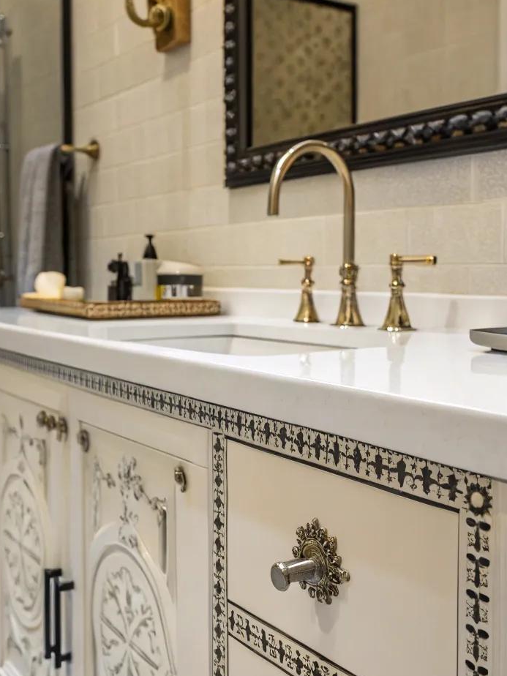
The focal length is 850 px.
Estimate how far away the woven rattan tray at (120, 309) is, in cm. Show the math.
Endpoints: (20, 306), (221, 310)
True size ≈ 38.1 cm
Size in pixels = sqrt((221 - 20)^2 + (310 - 306)^2) = 201 px
Depth = focal length * true size / size in pixels = 850 * 38.1 / 201 = 161.1 cm
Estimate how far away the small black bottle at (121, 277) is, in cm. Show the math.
Endpoints: (119, 253), (120, 302)
True size ≈ 10.6 cm
Size in pixels = sqrt((120 - 119)^2 + (302 - 253)^2) = 49 px
Depth = focal length * true size / size in pixels = 850 * 10.6 / 49 = 183.9 cm
